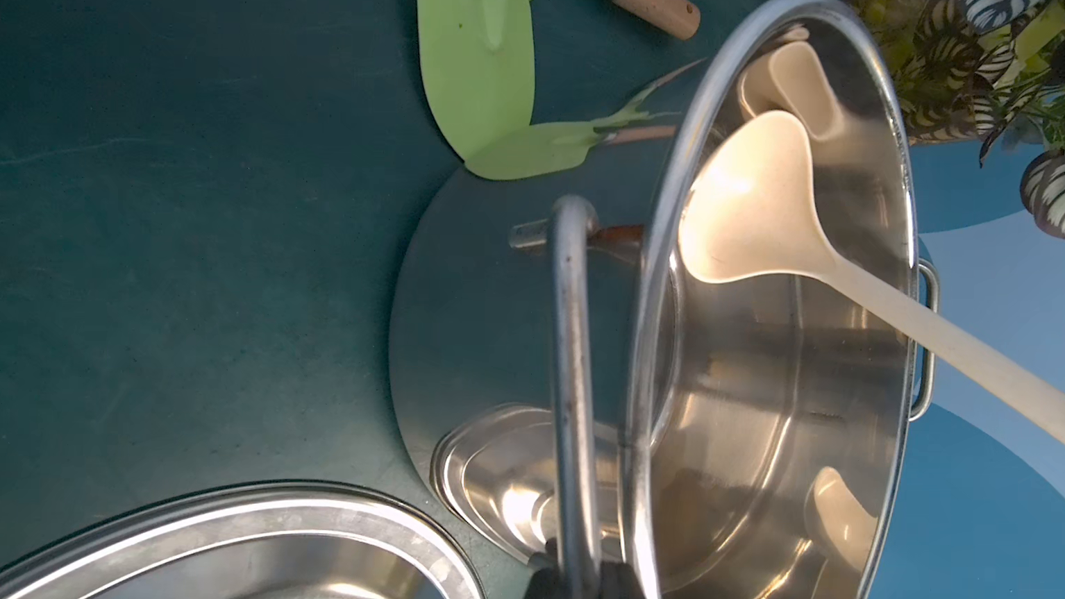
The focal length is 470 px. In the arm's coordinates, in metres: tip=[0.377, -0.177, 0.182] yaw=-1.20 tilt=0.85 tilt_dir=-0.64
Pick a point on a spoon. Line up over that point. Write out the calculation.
Spoon: pixel (750, 228)
Going straight down, the gripper lands at: (336, 388)
Gap right in the image ≈ 0.165 m
Gap up in the image ≈ 0.072 m
Image right, in the arm's axes = (cos(yaw), sin(yaw)) = (cos(-1.20), sin(-1.20)) = (0.362, -0.932)
Image up, in the arm's axes = (-sin(yaw), cos(yaw)) = (0.932, 0.362)
Move = gap right × image right + gap up × image up = 0.165 × (0.362, -0.932) + 0.072 × (0.932, 0.362) = (0.127, -0.128) m
Goal = tip + move = (0.377, -0.177) + (0.127, -0.128) = (0.504, -0.305) m
Length of the move = √(0.127² + (-0.128)²) = 0.180 m
Lined up already (within 0.02 m)? 0.180 ≥ 0.02, so no
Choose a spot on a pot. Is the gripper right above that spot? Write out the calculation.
Pot: pixel (750, 381)
Going straight down, the gripper lands at: (336, 388)
Gap right in the image ≈ 0.225 m
Gap up in the image ≈ -0.019 m
Image right, in the arm's axes = (cos(yaw), sin(yaw)) = (cos(-1.20), sin(-1.20)) = (0.362, -0.932)
Image up, in the arm's axes = (-sin(yaw), cos(yaw)) = (0.932, 0.362)
Move = gap right × image right + gap up × image up = 0.225 × (0.362, -0.932) + (-0.019) × (0.932, 0.362) = (0.064, -0.217) m
Goal = tip + move = (0.377, -0.177) + (0.064, -0.217) = (0.441, -0.394) m
Length of the move = √(0.064² + (-0.217)²) = 0.226 m
Lined up (within 0.02 m)? 0.226 ≥ 0.02, so no
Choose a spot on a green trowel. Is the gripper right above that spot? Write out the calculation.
Green trowel: pixel (478, 45)
Going straight down, the gripper lands at: (336, 388)
Gap right in the image ≈ 0.070 m
Gap up in the image ≈ 0.164 m
Image right, in the arm's axes = (cos(yaw), sin(yaw)) = (cos(-1.20), sin(-1.20)) = (0.362, -0.932)
Image up, in the arm's axes = (-sin(yaw), cos(yaw)) = (0.932, 0.362)
Move = gap right × image right + gap up × image up = 0.070 × (0.362, -0.932) + 0.164 × (0.932, 0.362) = (0.178, -0.006) m
Goal = tip + move = (0.377, -0.177) + (0.178, -0.006) = (0.555, -0.183) m
Length of the move = √(0.178² + (-0.006)²) = 0.178 m
Lined up (within 0.02 m)? 0.178 ≥ 0.02, so no
